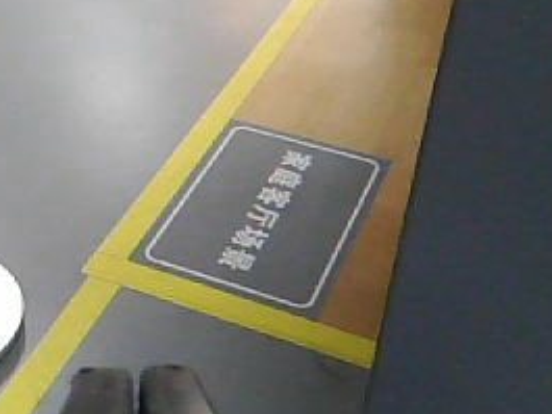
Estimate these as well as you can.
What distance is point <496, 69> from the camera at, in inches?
~19.3 in
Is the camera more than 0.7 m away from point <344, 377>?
Yes
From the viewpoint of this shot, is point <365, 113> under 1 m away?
No
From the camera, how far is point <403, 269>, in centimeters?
~58.4 cm
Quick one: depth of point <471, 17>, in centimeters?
~47.8 cm
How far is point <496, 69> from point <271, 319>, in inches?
~41.7 in
